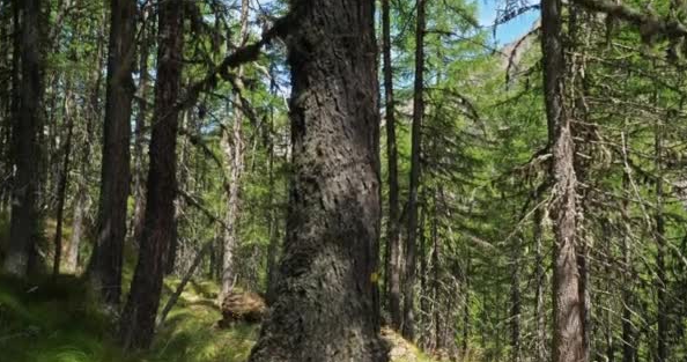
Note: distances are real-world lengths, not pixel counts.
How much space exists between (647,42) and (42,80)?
9990 mm

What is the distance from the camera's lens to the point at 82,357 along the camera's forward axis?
3657 millimetres

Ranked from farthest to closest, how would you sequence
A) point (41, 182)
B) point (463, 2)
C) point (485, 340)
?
point (485, 340) > point (463, 2) > point (41, 182)

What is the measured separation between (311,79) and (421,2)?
915 centimetres

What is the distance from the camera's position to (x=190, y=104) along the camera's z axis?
14.9ft

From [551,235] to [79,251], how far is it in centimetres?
1362

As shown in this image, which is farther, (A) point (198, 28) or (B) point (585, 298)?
(B) point (585, 298)

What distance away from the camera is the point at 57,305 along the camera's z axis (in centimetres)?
507

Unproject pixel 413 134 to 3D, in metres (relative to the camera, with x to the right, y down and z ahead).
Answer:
(1.69, -1.12, 14.95)

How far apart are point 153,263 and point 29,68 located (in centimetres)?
532

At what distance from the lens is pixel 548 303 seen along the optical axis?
12701 mm

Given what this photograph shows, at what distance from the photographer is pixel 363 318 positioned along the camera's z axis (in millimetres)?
3329

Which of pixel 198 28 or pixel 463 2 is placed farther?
pixel 463 2

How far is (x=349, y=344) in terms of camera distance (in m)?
3.25

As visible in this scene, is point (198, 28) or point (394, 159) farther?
point (394, 159)

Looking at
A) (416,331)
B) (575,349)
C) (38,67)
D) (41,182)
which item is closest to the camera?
(575,349)

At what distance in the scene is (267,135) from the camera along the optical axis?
19.1ft

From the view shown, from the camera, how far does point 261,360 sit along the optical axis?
3304 millimetres

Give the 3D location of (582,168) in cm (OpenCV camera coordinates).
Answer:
(343, -18, 886)

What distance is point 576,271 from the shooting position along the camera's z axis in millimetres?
7991

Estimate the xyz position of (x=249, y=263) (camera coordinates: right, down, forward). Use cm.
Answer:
(-428, 372, 2801)

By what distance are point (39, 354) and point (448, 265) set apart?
58.6ft

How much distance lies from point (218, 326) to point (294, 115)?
7572 mm
